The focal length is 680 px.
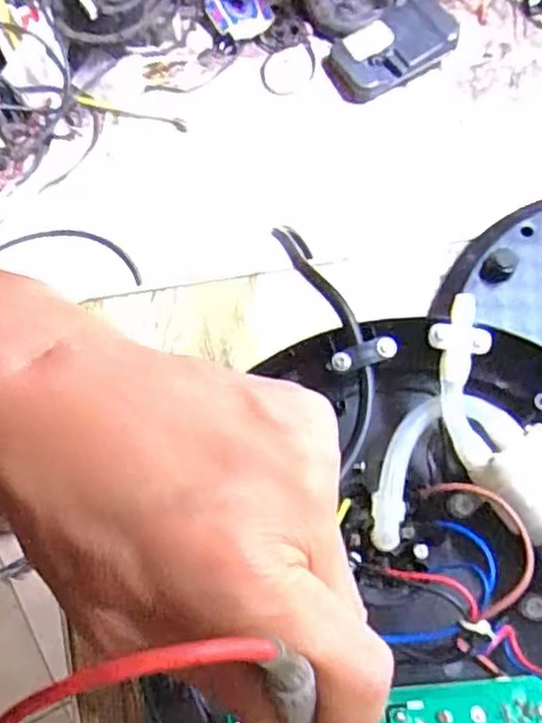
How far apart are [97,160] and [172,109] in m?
0.13

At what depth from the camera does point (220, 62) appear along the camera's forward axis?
1.03 m

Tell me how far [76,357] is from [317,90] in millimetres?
950

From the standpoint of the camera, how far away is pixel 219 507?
0.15 m

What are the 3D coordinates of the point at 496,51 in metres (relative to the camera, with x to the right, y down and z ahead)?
(0.325, -0.442, 1.082)

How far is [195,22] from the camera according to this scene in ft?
3.35

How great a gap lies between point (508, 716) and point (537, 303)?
20.1 cm

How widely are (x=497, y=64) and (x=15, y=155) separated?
70.9 cm

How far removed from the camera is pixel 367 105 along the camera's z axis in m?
1.06

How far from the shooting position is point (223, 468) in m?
0.16

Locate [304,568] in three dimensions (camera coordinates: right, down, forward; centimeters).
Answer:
(0.7, 4.9, 15.1)

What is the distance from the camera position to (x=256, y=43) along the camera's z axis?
3.474 ft

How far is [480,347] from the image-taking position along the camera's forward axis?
0.28m

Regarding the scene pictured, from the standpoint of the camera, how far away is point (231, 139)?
1.03 m

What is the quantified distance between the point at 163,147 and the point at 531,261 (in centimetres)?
74.9

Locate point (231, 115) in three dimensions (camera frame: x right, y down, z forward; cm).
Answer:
(-6.2, -34.1, 102.2)

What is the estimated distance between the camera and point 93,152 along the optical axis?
982mm

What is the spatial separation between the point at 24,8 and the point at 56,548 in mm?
978
